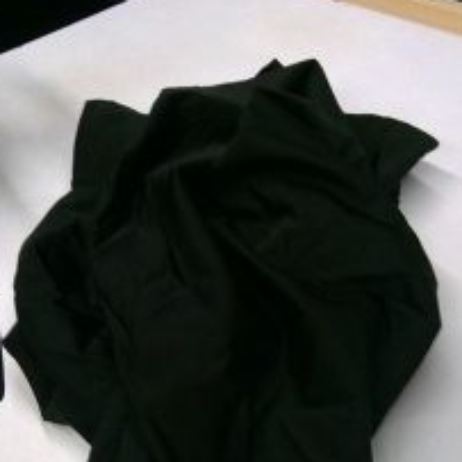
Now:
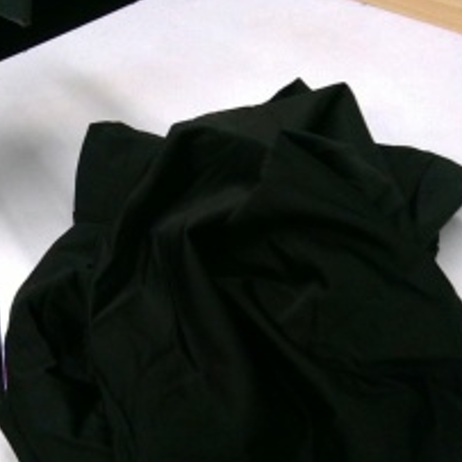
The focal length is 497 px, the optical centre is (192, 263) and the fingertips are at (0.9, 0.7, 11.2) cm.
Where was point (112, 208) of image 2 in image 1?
[107, 169]
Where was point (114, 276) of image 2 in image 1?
[113, 215]
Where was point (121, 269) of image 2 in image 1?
[119, 210]
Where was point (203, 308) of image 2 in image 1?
[191, 234]
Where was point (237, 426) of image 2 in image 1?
[221, 327]
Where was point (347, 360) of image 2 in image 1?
[315, 279]
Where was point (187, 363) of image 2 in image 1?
[178, 282]
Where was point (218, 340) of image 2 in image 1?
[204, 259]
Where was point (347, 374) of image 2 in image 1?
[314, 287]
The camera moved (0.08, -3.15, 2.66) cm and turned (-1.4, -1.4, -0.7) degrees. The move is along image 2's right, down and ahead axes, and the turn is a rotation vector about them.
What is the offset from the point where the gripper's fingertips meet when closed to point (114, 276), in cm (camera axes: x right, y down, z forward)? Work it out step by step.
Match in image 1: (113, 215)
Lens distortion: small
Corrected for the turn = (113, 215) rotated by (1.4, 1.4, 0.7) degrees = (126, 202)
Shift in y = 202 - 276 = -74 px
Pixels from centre = 202 - 263 = -61 px
Depth = (focal length * move down - pixels from centre * move ahead) / shift = (497 * (-3.15) - (-61) * 2.66) / (-74) = (-1565.55 - (-162.26)) / (-74) = -1403.29 / (-74) = 19.0 cm
Right of the camera = (x - centre x) * depth / focal length = (114 - 192) * 19.0 / 497 = -3.0 cm
Down from the camera = (y - centre y) * depth / focal length = (276 - 263) * 19.0 / 497 = 0.5 cm
Offset = (right, down, depth) - fingertips = (-3.0, 0.5, 19.0) - (0.9, 0.7, 11.2) = (-3.9, -0.2, 7.8) cm
Is that point where the fingertips would close? no
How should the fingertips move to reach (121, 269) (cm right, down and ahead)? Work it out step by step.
Match in image 1: (119, 210)
Lens distortion: small
Corrected for the turn = (119, 210) rotated by (1.4, 1.4, 0.7) degrees = (132, 197)
Shift in y = 197 - 269 = -72 px
Pixels from centre = 197 - 263 = -66 px
Depth = (focal length * move down - pixels from centre * move ahead) / shift = (497 * (-3.15) - (-66) * 2.66) / (-72) = (-1565.55 - (-175.56)) / (-72) = -1389.99 / (-72) = 19.3 cm
Right of the camera = (x - centre x) * depth / focal length = (121 - 192) * 19.3 / 497 = -2.8 cm
Down from the camera = (y - centre y) * depth / focal length = (269 - 263) * 19.3 / 497 = 0.2 cm
Offset = (right, down, depth) - fingertips = (-2.8, 0.2, 19.3) - (0.9, 0.7, 11.2) = (-3.7, -0.5, 8.1) cm
Is that point where the fingertips would close? no
